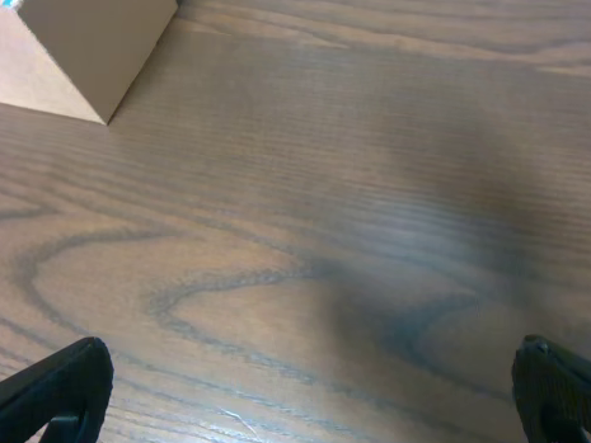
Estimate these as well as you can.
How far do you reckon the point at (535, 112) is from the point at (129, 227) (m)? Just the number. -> 0.286
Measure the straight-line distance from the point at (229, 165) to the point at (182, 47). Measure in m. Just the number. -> 0.126
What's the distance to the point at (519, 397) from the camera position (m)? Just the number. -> 0.093
